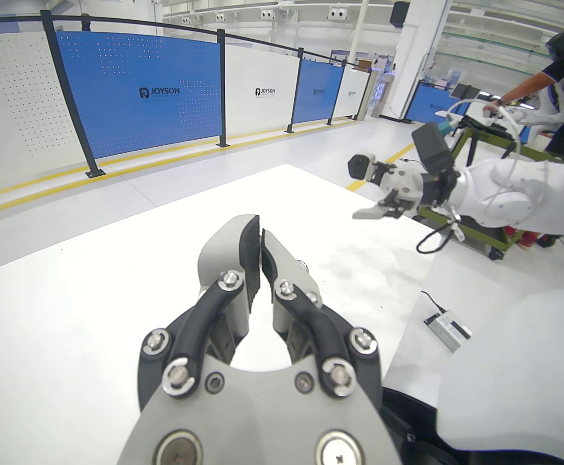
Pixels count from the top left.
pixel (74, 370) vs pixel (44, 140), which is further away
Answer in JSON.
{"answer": "pixel (44, 140)"}
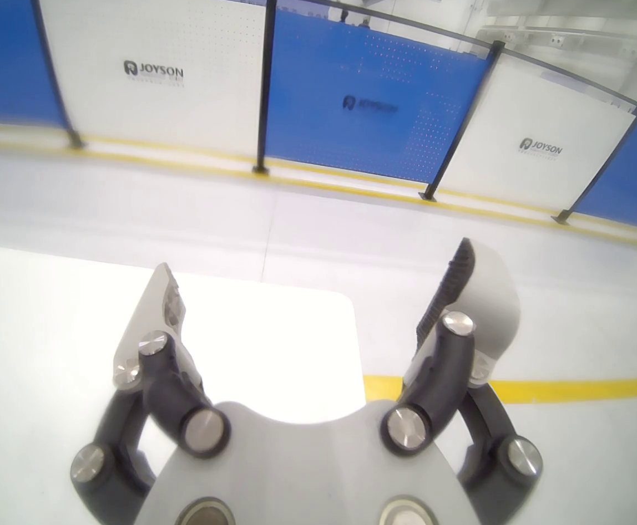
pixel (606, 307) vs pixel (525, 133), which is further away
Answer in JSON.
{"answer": "pixel (525, 133)"}
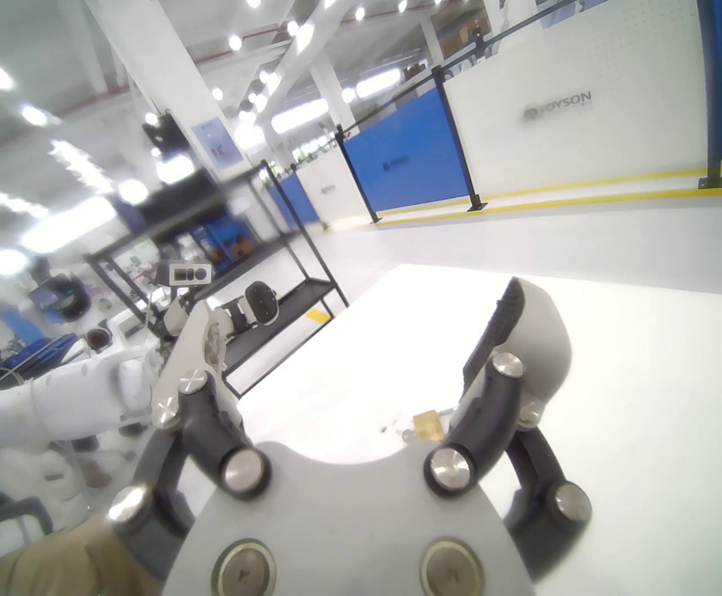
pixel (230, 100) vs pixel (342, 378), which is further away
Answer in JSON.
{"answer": "pixel (230, 100)"}
